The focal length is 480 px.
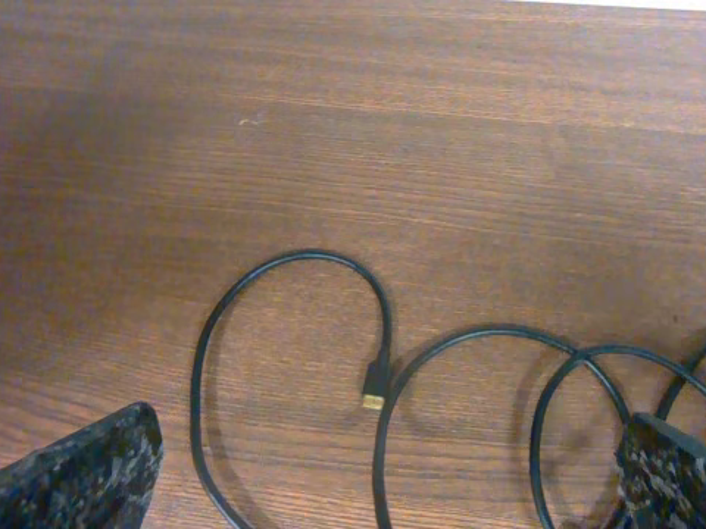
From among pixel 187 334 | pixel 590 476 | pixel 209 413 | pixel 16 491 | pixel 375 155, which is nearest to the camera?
pixel 16 491

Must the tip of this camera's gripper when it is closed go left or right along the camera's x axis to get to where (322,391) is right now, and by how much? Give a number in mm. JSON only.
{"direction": "left", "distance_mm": 26}

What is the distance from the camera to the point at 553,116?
368 millimetres

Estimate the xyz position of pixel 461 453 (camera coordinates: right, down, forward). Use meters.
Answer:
(0.061, 0.107, 0.265)

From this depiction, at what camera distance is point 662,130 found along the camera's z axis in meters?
0.351

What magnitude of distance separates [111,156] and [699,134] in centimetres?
46.5

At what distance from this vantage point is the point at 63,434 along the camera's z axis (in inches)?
11.80

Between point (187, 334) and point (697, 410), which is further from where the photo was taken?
point (187, 334)

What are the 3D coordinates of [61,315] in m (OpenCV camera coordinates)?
(-0.195, 0.034, 0.338)

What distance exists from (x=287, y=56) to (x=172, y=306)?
245mm

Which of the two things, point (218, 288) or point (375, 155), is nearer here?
point (218, 288)

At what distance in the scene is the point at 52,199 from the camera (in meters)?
0.386

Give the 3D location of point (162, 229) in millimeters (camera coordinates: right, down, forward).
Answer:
(-137, -25, 361)

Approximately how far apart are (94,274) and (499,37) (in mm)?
380

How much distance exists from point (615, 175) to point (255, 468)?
0.315m

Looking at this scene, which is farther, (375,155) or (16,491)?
(375,155)

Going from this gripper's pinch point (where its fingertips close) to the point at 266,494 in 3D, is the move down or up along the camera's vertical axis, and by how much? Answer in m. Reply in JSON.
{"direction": "down", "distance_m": 0.094}

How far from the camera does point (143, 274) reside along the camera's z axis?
0.345m

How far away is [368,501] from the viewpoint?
0.856 ft

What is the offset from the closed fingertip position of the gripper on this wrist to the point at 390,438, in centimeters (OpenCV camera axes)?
(1.4, 6.7, 18.0)

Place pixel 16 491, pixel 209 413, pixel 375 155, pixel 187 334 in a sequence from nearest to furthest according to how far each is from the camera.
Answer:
pixel 16 491 → pixel 209 413 → pixel 187 334 → pixel 375 155

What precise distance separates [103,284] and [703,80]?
1.618 ft

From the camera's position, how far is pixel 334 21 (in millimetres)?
448

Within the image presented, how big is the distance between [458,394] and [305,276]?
12.7 cm

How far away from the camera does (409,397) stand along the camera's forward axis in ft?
0.930

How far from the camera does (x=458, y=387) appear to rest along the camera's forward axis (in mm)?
282

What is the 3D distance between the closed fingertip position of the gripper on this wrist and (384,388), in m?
0.196
